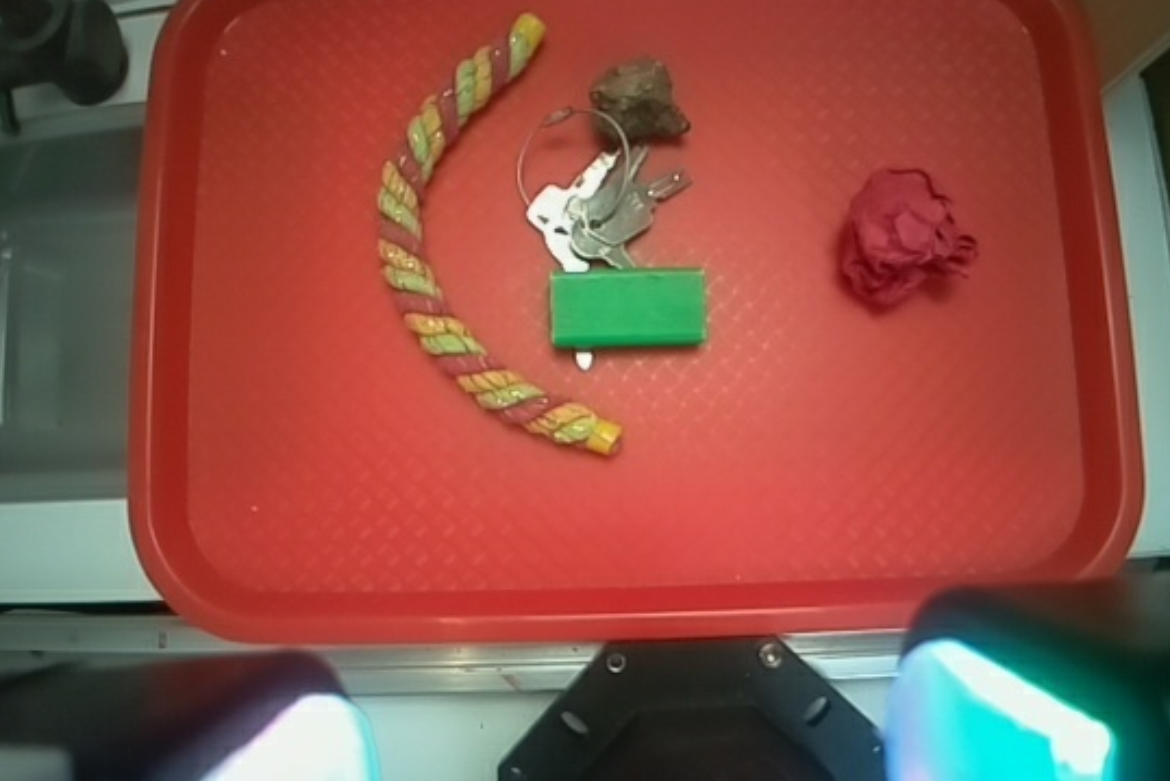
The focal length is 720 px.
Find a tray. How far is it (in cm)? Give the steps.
Location: (633, 586)
Endpoints: (139, 292), (1119, 268)
Size in pixels = √((1119 − 139)² + (292 − 268)²) = 980 px
Actual size ≈ 41.4 cm
Depth = focal length × actual size / size in pixels = 720 × 41.4 / 980 = 30.4 cm
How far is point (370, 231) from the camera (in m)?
0.304
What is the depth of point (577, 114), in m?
0.310
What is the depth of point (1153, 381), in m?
0.314
